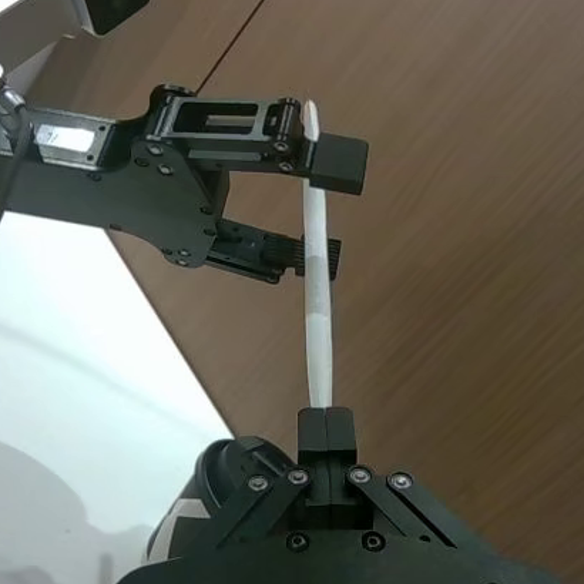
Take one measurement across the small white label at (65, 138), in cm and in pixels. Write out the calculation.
Real size ≈ 2.2 cm
Edge pixels: (36, 136), (92, 141)
Apparent size = √((92 - 36)² + (141 - 136)²) = 56 px
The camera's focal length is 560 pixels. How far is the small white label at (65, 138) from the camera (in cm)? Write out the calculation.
Depth = focal length · real size / apparent size = 560 · 2.2 / 56 = 22.0 cm
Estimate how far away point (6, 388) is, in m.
0.43
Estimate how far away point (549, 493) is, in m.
0.42
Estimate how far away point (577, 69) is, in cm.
45.2
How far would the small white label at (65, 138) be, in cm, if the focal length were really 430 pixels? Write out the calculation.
Depth = focal length · real size / apparent size = 430 · 2.2 / 56 = 16.9 cm
